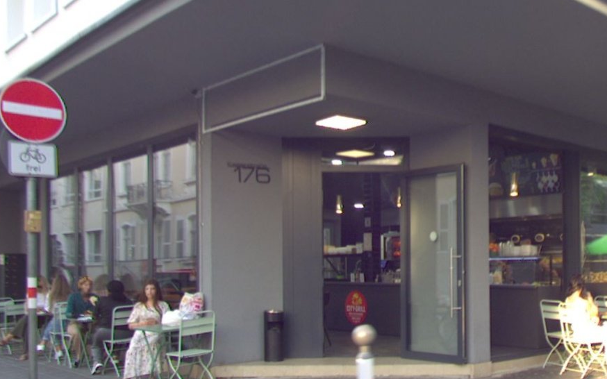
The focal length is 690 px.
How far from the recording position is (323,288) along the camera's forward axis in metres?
8.93

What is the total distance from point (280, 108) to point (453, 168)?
2.18m

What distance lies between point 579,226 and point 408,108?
364 cm

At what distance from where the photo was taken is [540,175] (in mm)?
11033

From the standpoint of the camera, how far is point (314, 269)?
8.93 meters

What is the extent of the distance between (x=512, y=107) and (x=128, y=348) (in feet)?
17.8

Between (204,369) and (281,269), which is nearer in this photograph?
(204,369)

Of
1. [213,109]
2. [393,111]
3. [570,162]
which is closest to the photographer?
[393,111]

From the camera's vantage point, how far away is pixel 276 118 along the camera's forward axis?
8.12 metres

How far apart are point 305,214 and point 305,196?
0.23 meters

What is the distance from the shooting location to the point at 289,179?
910 centimetres

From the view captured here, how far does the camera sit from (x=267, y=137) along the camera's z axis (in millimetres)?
9029

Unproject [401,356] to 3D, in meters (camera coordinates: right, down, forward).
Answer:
(1.28, 2.12, 8.88)

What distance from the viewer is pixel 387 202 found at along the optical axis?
1399 cm

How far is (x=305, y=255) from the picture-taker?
8.95m

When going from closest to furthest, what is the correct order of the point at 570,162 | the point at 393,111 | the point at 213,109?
1. the point at 393,111
2. the point at 213,109
3. the point at 570,162

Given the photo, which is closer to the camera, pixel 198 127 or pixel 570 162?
pixel 198 127

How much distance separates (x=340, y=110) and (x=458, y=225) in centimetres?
195

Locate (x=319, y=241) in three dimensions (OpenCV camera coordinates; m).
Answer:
(0.21, 0.64, 8.97)

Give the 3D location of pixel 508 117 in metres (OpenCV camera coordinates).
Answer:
(2.56, -0.89, 8.51)

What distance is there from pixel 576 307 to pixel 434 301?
1.74 m

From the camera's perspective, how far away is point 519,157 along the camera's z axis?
37.1ft

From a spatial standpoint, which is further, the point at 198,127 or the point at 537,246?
the point at 537,246
